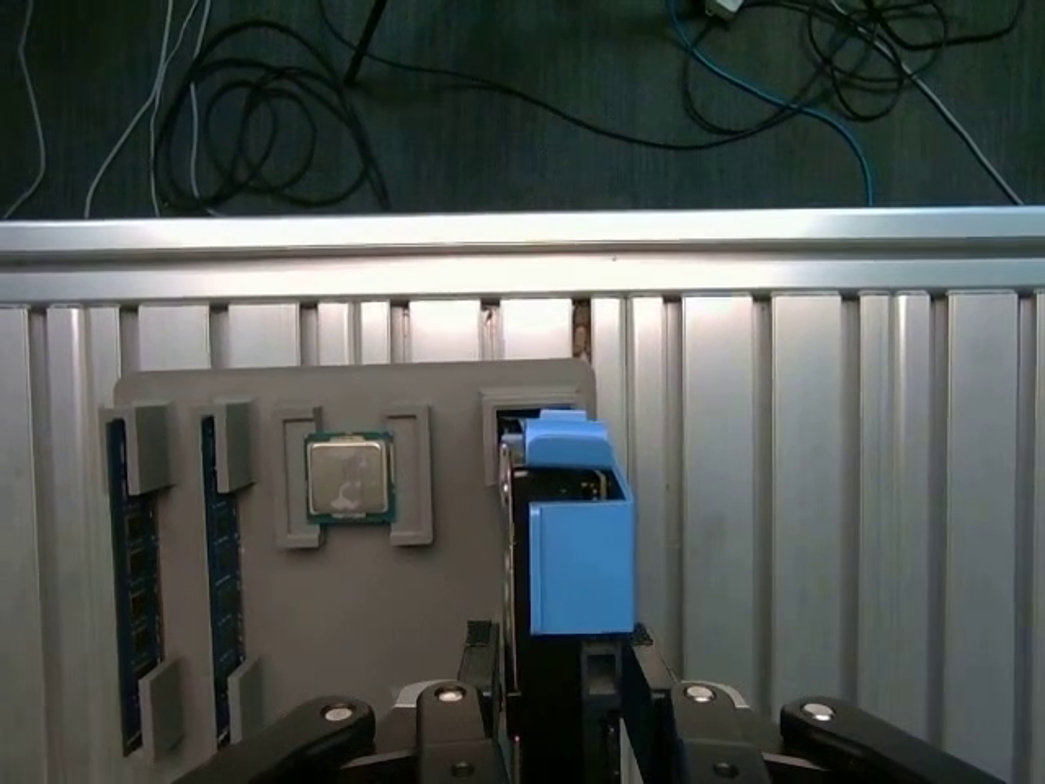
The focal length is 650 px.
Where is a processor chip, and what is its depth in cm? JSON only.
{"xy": [346, 464], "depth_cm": 26.4}
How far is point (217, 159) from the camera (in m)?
1.114
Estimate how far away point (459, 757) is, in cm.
8.8
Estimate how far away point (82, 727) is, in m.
0.288
